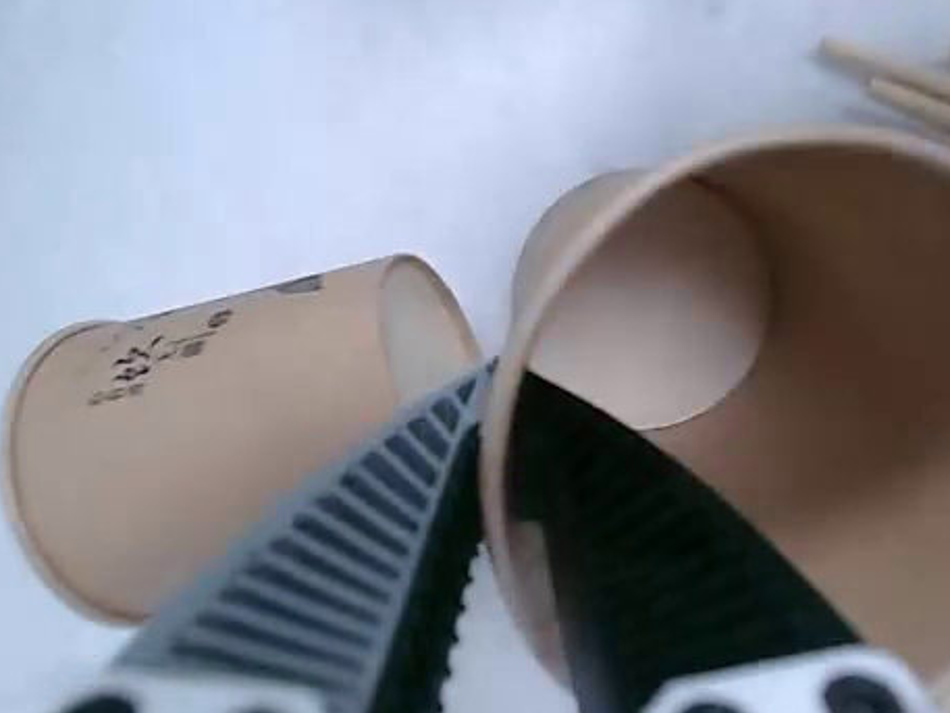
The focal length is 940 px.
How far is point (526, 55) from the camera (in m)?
0.243
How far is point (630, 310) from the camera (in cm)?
19.8
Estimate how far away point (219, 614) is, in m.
0.085
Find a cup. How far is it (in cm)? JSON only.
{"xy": [159, 429], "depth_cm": 19.0}
